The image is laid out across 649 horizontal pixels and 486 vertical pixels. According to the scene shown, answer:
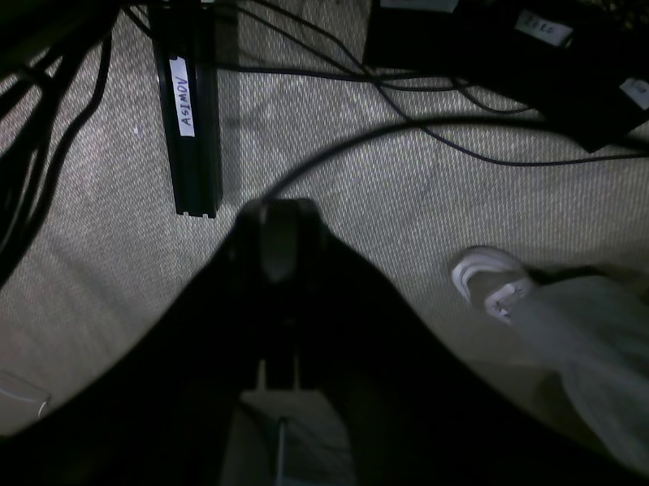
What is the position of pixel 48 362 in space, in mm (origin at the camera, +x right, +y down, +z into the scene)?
(-620, 268, 975)

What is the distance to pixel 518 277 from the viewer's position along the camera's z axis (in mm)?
666

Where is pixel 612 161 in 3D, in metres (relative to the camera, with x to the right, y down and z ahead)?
(0.373, -0.105, 0.587)

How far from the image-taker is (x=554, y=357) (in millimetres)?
615

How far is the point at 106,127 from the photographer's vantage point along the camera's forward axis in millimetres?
604

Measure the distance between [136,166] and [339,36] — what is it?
1.123ft

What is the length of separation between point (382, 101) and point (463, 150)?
12.7cm

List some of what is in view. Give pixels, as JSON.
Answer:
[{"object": "plastic bag", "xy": [609, 354]}]

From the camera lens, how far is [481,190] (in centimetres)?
62.7

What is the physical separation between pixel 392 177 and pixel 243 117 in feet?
0.707

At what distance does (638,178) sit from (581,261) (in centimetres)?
15.7

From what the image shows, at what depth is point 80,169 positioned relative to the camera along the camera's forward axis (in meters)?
0.649

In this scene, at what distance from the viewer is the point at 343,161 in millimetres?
609

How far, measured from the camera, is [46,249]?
752 mm

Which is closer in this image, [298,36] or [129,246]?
[298,36]

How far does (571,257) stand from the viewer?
701 millimetres
